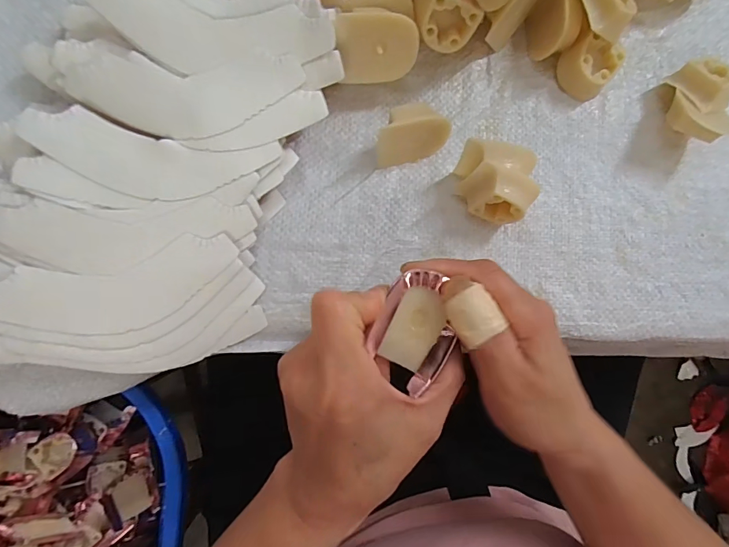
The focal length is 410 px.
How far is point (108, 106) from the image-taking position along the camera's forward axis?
0.741 ft

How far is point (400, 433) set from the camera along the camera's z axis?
0.183 metres

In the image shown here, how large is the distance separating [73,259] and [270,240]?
0.097 metres

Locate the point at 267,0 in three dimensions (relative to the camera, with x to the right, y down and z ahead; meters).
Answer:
(-0.049, -0.143, 0.221)

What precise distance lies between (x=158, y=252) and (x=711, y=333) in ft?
1.152

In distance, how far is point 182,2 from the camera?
0.723ft

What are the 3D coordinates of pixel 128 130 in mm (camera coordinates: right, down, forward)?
(-119, -73, 225)

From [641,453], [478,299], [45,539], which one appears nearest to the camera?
[478,299]

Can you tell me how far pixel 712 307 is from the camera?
0.258m

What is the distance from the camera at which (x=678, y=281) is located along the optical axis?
0.260 metres

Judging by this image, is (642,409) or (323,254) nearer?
(323,254)

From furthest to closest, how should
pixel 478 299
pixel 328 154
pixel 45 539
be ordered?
pixel 45 539, pixel 328 154, pixel 478 299

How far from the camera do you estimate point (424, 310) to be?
195 mm

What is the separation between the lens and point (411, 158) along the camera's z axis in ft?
0.847

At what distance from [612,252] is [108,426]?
43.5 cm

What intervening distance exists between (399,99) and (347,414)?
0.661 feet

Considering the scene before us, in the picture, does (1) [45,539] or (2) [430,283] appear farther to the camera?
(1) [45,539]

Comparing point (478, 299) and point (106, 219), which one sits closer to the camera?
point (478, 299)

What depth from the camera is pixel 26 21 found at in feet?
0.877

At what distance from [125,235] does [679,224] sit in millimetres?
345

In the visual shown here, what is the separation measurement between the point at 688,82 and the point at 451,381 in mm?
256

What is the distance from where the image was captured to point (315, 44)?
21.9 centimetres

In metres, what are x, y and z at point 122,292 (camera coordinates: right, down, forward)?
(-0.127, 0.010, 0.234)
